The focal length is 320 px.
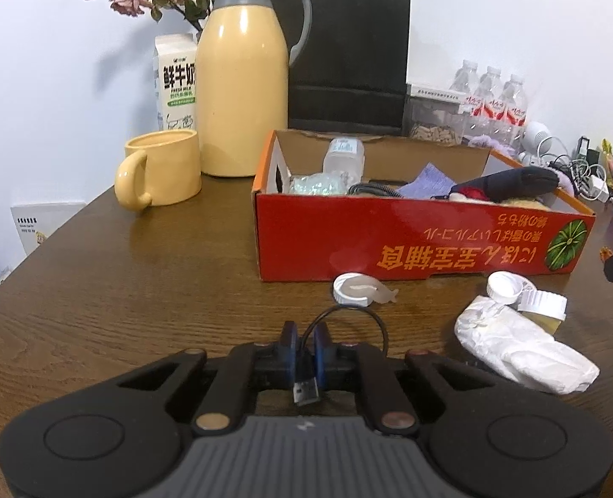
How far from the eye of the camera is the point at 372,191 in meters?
0.316

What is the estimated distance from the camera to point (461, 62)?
53.7cm

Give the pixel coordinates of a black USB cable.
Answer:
[306, 389]

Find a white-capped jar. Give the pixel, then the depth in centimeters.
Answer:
[542, 307], 16.8 centimeters

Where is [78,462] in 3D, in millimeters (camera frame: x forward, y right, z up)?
(36, -42, -39)

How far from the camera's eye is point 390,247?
21.8 cm

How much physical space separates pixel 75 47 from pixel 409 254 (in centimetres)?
89.9

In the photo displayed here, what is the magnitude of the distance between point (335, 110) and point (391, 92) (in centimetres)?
10.5

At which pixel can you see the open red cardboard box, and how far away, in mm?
(393, 240), 215 mm

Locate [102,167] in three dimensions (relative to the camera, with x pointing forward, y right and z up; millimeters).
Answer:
(695, -540, 217)

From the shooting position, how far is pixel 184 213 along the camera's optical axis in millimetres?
333

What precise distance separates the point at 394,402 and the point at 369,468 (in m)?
0.023

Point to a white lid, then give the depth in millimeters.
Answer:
(353,290), 213 millimeters

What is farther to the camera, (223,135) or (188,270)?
(223,135)

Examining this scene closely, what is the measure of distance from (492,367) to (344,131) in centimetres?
47.9

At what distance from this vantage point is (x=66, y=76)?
0.559m

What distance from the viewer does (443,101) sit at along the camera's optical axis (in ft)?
1.514

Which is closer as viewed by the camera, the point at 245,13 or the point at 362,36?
the point at 245,13

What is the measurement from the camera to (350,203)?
0.198 meters

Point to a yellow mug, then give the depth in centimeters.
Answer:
[160,172], 32.8 centimeters

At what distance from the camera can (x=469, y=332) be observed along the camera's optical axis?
16.1 centimetres

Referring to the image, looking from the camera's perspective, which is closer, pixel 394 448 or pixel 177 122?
pixel 394 448
